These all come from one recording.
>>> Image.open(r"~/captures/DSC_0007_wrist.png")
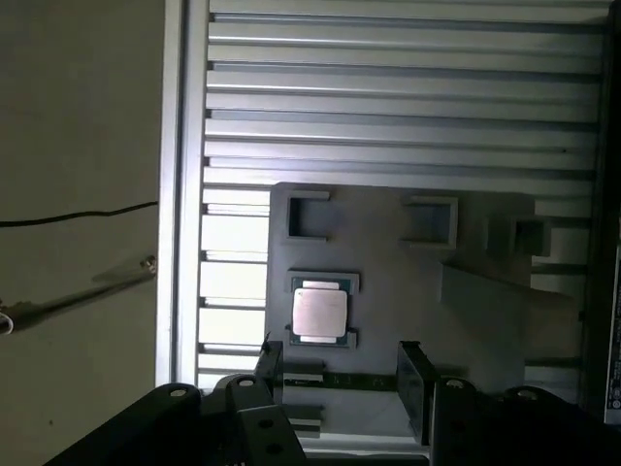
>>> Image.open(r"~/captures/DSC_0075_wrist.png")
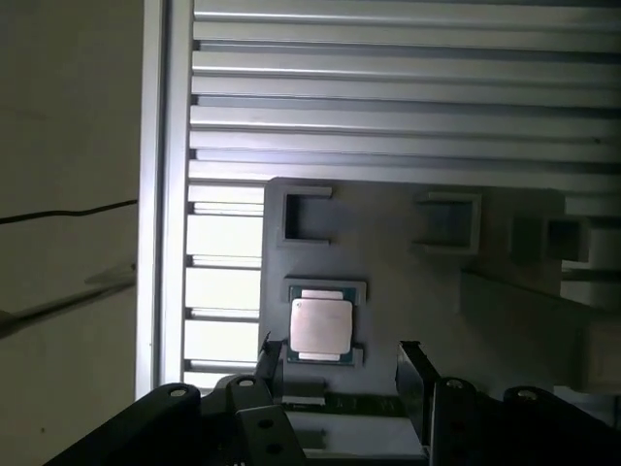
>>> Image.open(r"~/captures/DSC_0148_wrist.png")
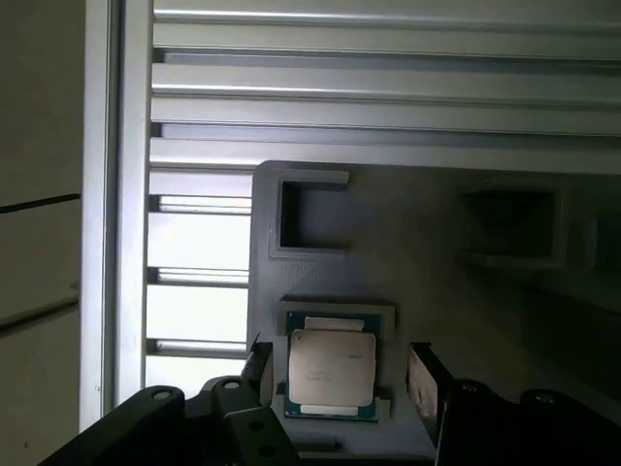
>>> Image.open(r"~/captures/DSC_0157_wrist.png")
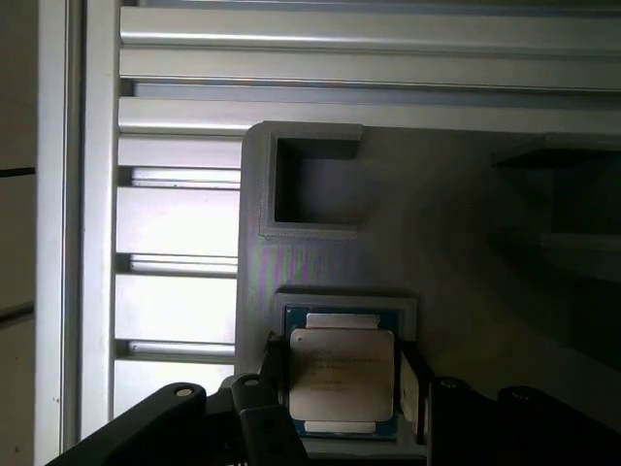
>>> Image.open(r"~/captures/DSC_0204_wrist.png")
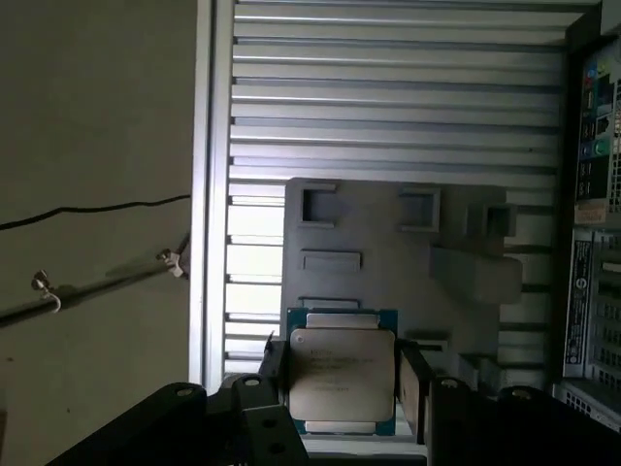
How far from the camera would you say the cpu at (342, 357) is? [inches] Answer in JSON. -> {"value_in": 6.1}
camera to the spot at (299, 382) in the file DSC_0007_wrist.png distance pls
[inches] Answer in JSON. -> {"value_in": 12.2}
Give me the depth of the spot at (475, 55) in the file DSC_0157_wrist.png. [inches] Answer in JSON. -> {"value_in": 6.6}
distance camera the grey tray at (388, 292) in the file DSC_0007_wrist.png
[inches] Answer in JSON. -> {"value_in": 12.4}
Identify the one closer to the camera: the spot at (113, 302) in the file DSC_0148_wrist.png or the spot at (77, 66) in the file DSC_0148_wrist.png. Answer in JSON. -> {"value": "spot at (113, 302) in the file DSC_0148_wrist.png"}
